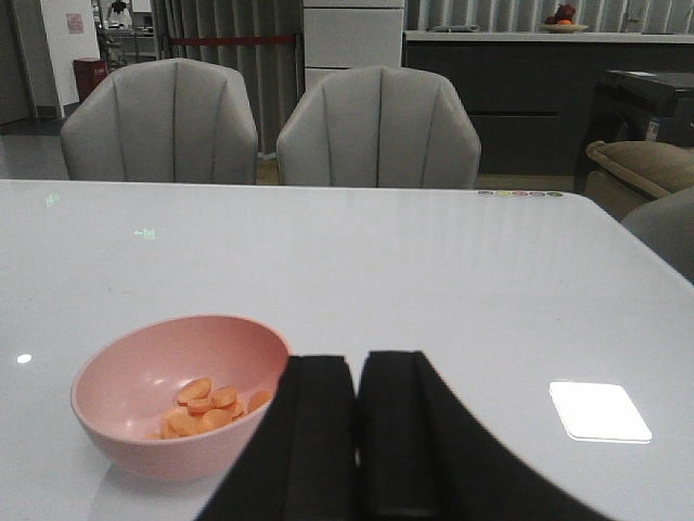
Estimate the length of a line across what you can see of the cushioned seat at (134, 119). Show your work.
True size ~ 41.5 cm
Edges: (69, 118), (253, 122)
Apparent size = sqrt((253 - 69)**2 + (122 - 118)**2) = 184 px
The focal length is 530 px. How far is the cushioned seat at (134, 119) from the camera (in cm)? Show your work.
Distance = focal length * true size / apparent size = 530 * 41.5 / 184 = 119.5 cm
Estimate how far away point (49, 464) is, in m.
0.348
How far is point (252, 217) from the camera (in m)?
0.778
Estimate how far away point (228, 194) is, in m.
0.876
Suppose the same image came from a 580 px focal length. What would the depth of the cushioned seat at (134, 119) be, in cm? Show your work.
Distance = focal length * true size / apparent size = 580 * 41.5 / 184 = 130.8 cm
